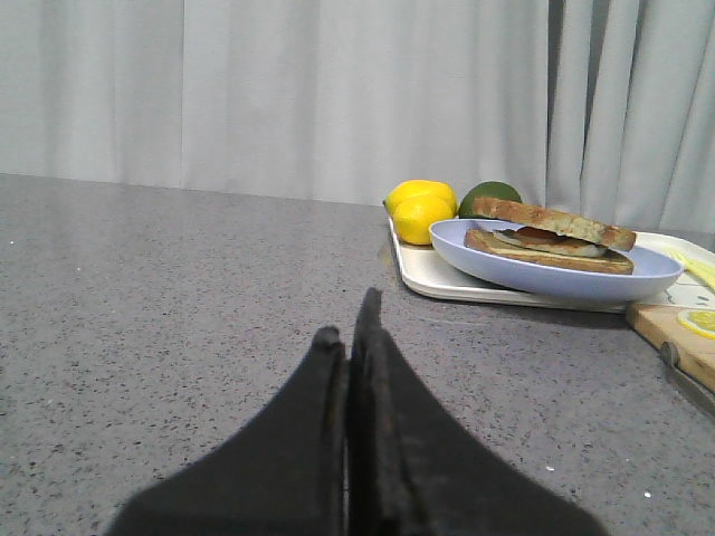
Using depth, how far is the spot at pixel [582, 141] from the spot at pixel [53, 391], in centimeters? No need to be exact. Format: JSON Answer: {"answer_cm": 72}
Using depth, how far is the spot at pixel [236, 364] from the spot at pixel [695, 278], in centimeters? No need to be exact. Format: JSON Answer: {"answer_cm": 49}
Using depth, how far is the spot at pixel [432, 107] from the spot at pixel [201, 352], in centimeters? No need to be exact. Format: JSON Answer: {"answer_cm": 52}
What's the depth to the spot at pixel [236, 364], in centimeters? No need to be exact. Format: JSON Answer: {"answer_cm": 34}
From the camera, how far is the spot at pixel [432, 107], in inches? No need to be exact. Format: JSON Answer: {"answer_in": 30}
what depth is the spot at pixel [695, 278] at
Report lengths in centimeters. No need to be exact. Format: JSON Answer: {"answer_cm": 58}
